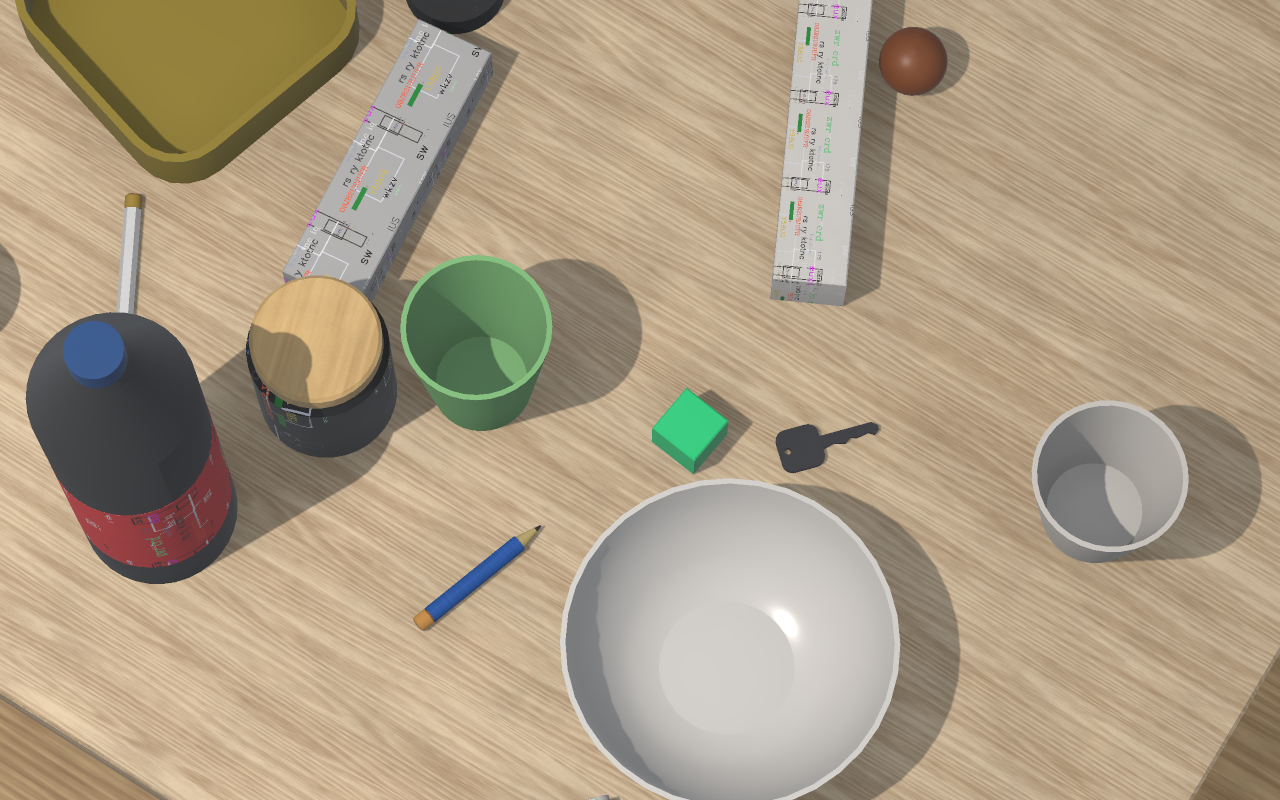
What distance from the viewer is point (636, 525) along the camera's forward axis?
2.23 m

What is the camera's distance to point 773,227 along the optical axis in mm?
2340

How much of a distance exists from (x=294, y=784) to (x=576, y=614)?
186mm

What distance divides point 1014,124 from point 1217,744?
1.251ft

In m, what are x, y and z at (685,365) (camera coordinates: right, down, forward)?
(0.026, -0.020, 2.316)

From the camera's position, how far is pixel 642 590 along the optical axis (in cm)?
226.2

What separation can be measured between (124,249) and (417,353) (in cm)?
19.9

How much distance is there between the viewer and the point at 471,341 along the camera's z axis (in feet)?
7.59

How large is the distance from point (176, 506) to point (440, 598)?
0.19 meters

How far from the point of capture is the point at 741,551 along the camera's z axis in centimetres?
226.7

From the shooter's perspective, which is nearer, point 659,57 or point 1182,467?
point 1182,467

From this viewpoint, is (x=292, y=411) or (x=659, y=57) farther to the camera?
(x=659, y=57)

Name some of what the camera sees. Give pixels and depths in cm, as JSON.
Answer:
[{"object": "block", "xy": [690, 431], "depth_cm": 227.4}, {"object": "cup", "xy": [1108, 480], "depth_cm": 229.5}]

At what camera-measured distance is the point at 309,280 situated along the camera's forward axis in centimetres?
221.4

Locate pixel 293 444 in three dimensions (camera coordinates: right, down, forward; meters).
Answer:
(-0.195, 0.025, 2.282)

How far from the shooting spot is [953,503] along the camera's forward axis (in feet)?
7.53

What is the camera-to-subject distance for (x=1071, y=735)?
2.26m
